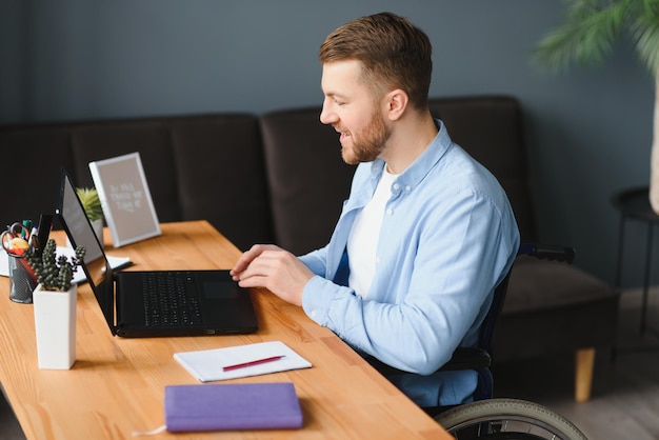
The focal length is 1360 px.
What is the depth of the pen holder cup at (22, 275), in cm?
267.2
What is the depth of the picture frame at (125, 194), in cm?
318.3
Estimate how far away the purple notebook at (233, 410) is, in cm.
215.1
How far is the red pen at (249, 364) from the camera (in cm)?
235.7
